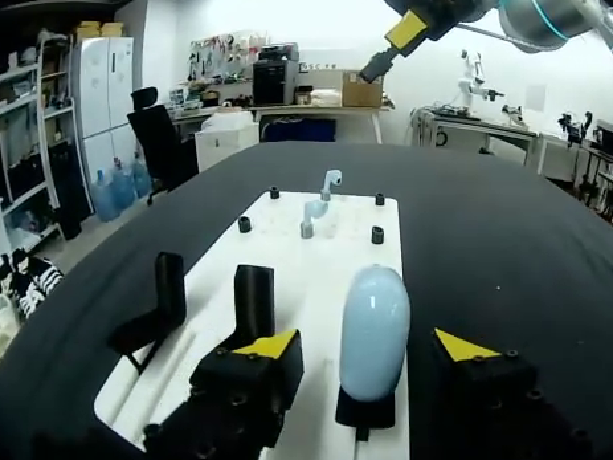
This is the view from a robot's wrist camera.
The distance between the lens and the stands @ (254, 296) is 5.3 inches.
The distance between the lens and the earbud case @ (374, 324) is 3.3 inches.
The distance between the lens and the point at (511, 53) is 78.2 inches.
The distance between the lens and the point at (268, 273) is 5.5 inches.
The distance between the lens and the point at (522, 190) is 14.1 inches.
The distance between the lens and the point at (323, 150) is 22.9 inches.
